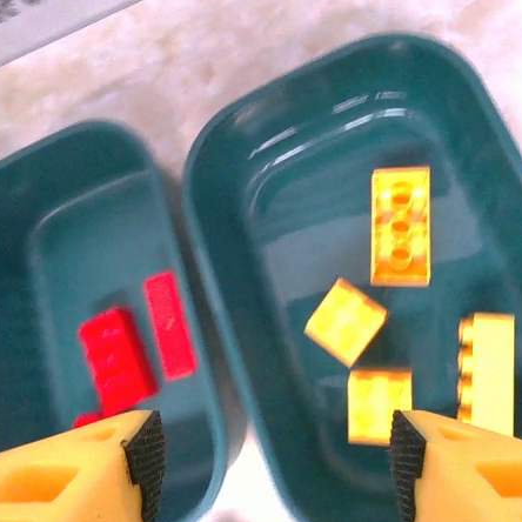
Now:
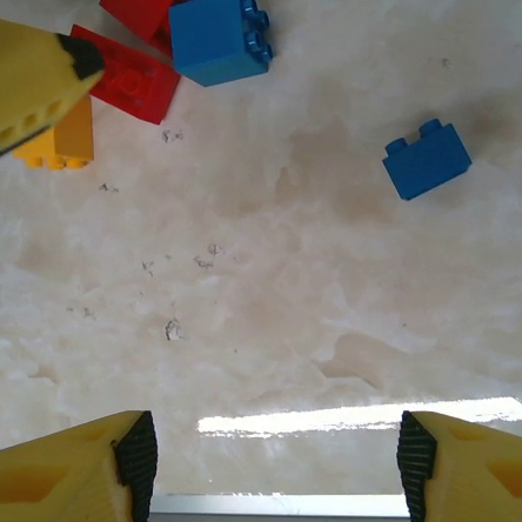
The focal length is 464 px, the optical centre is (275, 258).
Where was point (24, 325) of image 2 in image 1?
out of view
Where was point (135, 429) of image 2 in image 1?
on the gripper
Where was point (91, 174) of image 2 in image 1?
out of view
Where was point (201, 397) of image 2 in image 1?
out of view
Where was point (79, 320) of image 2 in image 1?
out of view
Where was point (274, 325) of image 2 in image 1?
out of view
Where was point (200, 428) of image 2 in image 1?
out of view
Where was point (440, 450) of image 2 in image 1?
on the gripper
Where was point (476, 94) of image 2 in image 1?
out of view
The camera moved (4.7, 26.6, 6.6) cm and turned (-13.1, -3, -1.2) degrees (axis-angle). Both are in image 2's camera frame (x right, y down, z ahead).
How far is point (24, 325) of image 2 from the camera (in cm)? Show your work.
Same point in image 1: out of view, so can't triangulate
Depth by eye ~ 31.8 cm
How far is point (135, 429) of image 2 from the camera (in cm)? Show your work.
Same point in image 1: it moves with the camera, so can't triangulate
Depth by eye ~ 8.1 cm
